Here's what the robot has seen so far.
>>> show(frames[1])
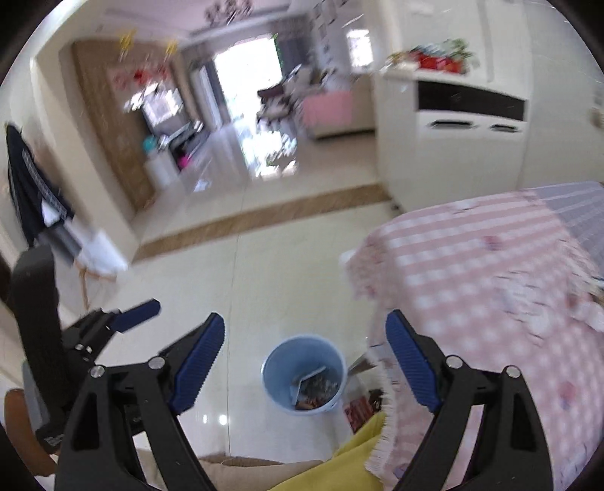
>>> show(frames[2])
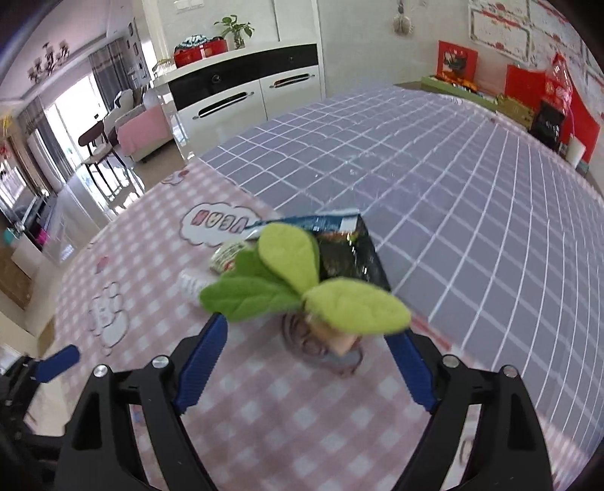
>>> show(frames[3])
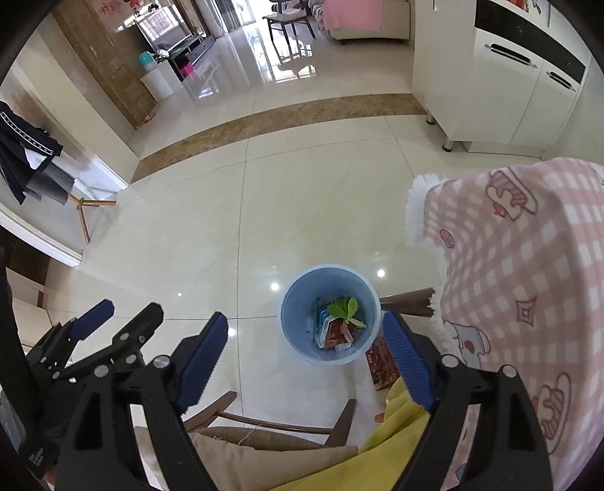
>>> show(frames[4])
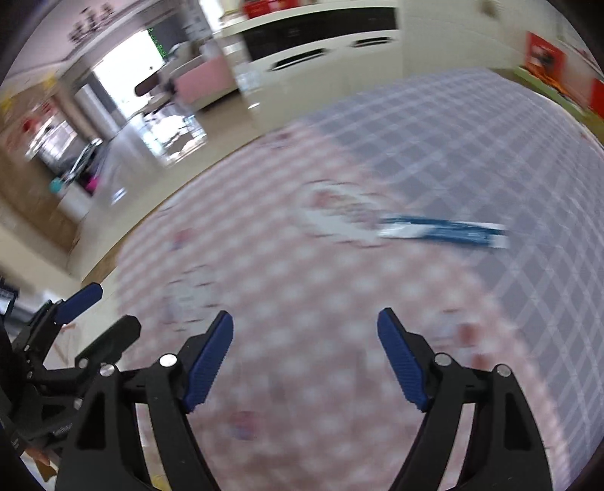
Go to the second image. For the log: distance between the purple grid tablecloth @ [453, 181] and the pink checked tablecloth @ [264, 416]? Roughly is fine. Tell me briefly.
29 centimetres
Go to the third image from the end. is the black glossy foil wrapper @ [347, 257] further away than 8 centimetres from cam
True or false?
True
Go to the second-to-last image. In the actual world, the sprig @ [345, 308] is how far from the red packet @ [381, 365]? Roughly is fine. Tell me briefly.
About 23 centimetres apart.
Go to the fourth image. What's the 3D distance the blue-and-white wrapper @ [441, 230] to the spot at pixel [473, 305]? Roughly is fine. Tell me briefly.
About 6 centimetres.
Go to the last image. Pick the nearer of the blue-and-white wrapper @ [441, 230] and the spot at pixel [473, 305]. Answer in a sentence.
The spot at pixel [473, 305] is closer to the camera.
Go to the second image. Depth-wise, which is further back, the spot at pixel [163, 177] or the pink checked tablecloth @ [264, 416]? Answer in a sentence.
The spot at pixel [163, 177] is more distant.
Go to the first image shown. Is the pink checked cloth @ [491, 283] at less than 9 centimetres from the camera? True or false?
False
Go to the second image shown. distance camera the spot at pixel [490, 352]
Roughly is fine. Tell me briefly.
Estimated at 11 centimetres.
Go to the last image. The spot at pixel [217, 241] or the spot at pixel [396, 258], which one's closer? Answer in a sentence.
The spot at pixel [396, 258] is closest.
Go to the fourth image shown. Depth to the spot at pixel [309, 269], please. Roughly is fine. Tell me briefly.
Approximately 18 centimetres.
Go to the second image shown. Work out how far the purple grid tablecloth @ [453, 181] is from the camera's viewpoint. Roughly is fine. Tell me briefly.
Maybe 22 centimetres.
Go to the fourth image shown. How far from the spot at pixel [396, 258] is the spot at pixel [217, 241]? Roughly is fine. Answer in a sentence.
It comes to 16 centimetres.
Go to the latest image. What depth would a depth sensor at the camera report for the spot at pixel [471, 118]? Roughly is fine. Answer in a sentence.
The spot at pixel [471, 118] sits about 22 centimetres away.
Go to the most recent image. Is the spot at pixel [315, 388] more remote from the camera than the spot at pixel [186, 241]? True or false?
False
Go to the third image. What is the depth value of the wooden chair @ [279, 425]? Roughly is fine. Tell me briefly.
About 61 centimetres.
